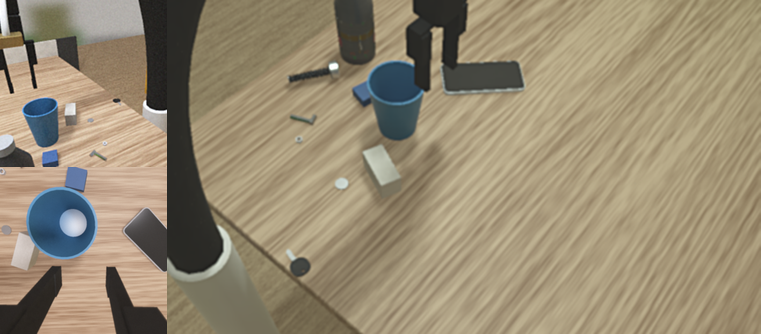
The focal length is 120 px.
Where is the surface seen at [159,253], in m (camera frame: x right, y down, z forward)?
(0.169, 0.007, 0.257)

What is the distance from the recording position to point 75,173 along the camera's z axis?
219 millimetres

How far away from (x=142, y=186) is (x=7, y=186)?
26.5 centimetres

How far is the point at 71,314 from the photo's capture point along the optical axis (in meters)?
0.316

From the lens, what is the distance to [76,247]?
0.192m

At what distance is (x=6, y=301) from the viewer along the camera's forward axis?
314 mm

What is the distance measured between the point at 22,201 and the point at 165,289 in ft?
1.244

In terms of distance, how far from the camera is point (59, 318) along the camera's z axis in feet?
1.051

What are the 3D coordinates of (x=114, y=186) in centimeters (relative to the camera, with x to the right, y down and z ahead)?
(6.1, -12.6, 23.7)

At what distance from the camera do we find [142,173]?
228 mm

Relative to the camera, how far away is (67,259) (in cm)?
27.9

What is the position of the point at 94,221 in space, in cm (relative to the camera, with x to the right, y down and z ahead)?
(1.4, -3.8, 15.8)

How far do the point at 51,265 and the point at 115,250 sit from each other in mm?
149

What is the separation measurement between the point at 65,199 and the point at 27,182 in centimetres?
11.5

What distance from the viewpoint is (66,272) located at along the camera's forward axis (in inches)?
11.32

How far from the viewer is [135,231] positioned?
0.813 feet
